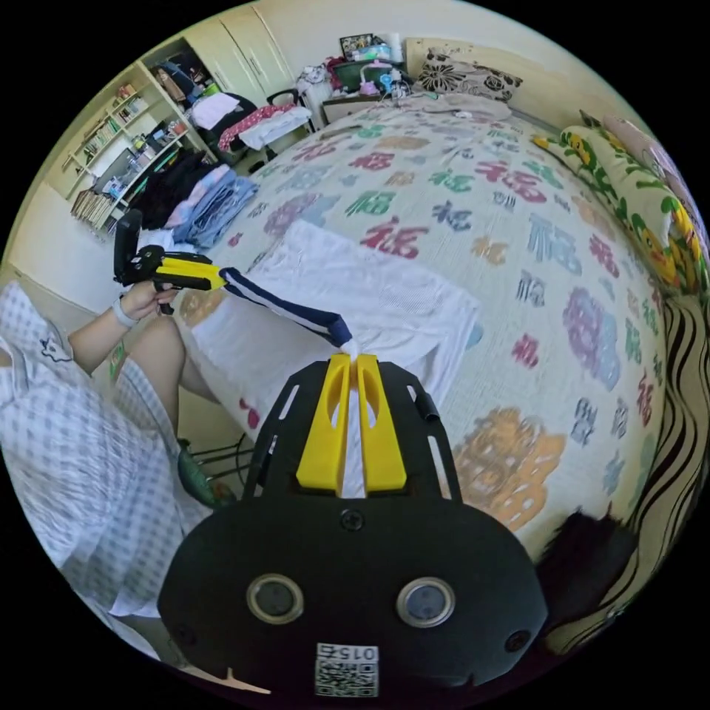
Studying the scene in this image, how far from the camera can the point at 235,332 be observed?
33.8 centimetres

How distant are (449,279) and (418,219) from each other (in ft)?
0.467

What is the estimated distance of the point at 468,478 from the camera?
0.688ft

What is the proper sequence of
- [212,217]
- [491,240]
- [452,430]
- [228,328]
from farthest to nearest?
[212,217] > [228,328] > [491,240] > [452,430]

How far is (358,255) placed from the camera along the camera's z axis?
0.318 metres

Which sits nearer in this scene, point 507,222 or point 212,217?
point 507,222

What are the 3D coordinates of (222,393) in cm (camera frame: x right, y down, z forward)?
(-24.3, 5.9, 32.8)

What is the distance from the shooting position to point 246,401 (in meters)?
0.302

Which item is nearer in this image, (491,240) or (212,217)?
(491,240)

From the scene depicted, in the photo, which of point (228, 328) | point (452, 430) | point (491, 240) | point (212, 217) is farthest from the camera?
point (212, 217)

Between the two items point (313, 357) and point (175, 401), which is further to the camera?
point (175, 401)

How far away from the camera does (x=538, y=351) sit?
0.731 feet

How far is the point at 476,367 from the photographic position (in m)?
0.240

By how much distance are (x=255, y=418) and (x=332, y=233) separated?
0.352 metres

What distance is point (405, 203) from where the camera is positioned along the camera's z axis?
329 millimetres

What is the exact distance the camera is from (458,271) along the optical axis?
27.4 cm

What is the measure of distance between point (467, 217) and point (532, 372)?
0.288 m

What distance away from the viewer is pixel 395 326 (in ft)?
0.905

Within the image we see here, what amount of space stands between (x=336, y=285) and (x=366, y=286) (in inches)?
1.93

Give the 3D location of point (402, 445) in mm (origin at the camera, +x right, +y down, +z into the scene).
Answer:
(16, 30, 69)

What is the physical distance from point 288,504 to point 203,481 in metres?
0.421

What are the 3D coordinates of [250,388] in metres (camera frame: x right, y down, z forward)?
(-0.169, 0.044, 0.303)

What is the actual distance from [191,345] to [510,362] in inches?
23.06
